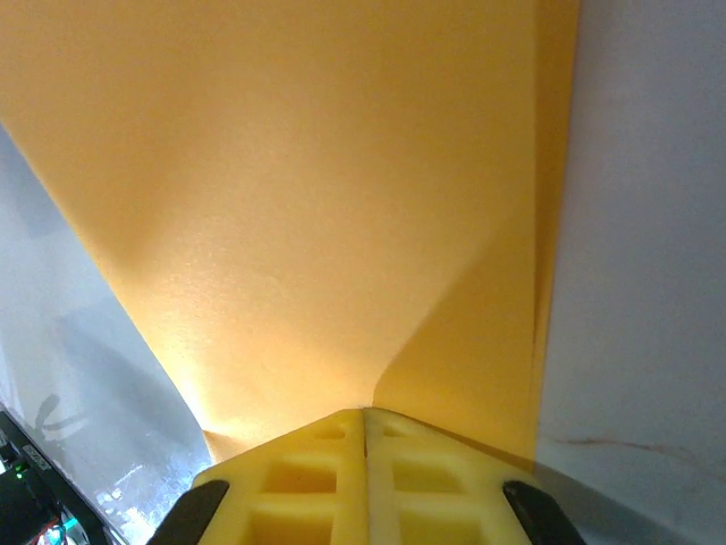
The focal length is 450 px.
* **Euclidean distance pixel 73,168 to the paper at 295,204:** 86 mm
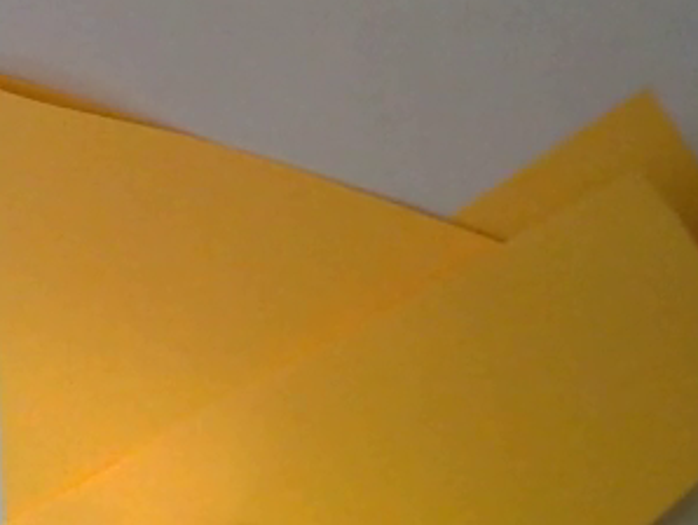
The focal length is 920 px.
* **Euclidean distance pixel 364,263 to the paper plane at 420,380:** 10 mm
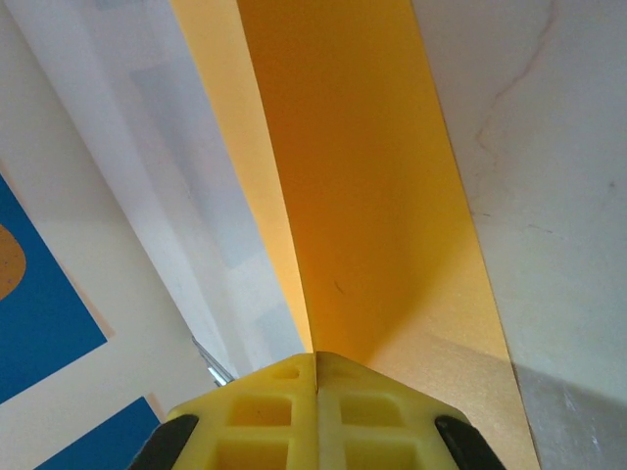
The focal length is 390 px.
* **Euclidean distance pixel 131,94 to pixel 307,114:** 206 mm
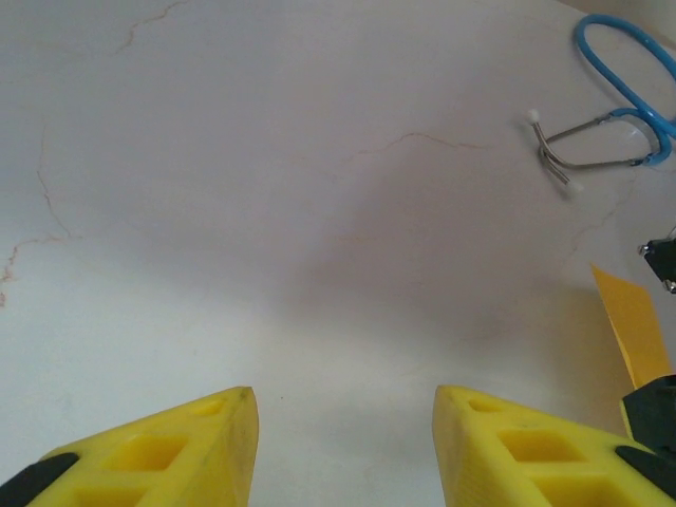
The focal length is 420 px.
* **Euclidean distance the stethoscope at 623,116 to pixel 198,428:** 506 mm
